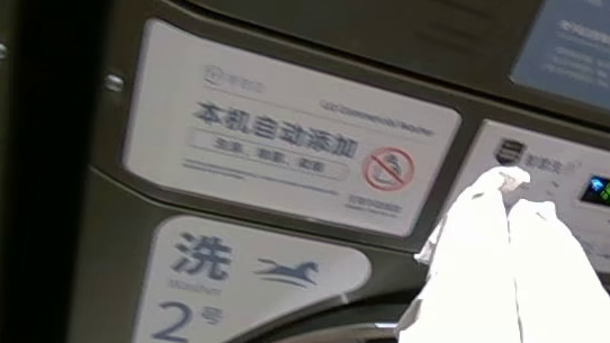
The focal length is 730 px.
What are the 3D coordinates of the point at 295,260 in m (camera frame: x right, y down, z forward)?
(-0.005, 0.064, 0.523)

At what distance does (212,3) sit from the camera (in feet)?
1.369

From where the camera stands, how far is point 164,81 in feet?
1.478

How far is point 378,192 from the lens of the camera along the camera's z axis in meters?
0.491

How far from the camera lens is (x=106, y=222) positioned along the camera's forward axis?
0.521 metres

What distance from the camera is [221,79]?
0.444 meters

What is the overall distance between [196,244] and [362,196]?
0.119m

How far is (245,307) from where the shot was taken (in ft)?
1.797

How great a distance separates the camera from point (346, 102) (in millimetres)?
452

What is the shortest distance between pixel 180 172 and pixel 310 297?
0.450 feet

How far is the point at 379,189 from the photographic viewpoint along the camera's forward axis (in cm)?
49.0

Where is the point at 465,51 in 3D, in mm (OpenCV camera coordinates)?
(96, -71, 431)

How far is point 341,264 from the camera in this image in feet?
1.729

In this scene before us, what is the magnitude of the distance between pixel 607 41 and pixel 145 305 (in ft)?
1.199

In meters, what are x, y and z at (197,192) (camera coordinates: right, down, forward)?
(-0.066, 0.015, 0.492)
